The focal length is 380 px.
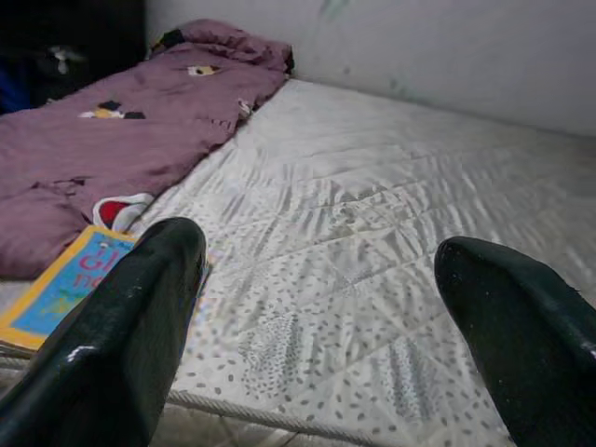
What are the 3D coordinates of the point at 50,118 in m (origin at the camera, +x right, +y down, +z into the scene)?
(-0.515, -0.218, 0.774)

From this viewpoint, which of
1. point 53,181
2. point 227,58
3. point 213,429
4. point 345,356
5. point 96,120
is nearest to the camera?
point 213,429

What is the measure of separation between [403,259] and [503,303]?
1.715ft

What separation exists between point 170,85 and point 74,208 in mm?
631

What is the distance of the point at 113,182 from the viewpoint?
0.578 metres

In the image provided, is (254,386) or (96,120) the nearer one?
(254,386)

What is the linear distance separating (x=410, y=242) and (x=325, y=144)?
0.388 metres

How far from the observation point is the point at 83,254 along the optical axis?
44.9 cm

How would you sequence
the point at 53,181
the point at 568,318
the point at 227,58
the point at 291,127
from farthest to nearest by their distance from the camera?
1. the point at 227,58
2. the point at 291,127
3. the point at 53,181
4. the point at 568,318

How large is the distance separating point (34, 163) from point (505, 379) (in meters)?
0.716

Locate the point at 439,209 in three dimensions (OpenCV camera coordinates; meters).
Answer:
(0.269, -0.028, 0.734)

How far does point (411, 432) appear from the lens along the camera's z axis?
354mm

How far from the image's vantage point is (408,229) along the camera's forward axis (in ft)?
2.156

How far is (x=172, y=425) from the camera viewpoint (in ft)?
1.121

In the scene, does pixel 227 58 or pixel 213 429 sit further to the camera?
pixel 227 58

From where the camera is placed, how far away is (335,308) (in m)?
0.473

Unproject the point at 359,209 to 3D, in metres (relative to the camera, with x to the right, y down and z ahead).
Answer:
(0.108, -0.028, 0.693)

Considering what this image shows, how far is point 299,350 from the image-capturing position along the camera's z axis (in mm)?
414

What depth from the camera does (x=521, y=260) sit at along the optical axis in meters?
0.076

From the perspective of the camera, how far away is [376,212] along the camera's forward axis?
27.11 inches

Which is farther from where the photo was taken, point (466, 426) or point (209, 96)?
point (209, 96)

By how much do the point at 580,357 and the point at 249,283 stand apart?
1.476 feet

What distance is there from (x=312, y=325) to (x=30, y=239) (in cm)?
34.1
